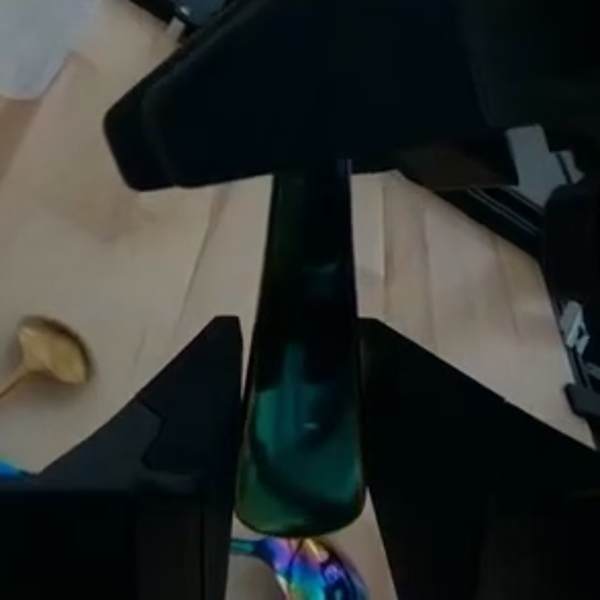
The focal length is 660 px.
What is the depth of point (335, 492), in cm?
8.8
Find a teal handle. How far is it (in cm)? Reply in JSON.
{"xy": [298, 335], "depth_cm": 8.9}
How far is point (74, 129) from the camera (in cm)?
40.4
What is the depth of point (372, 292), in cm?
46.4
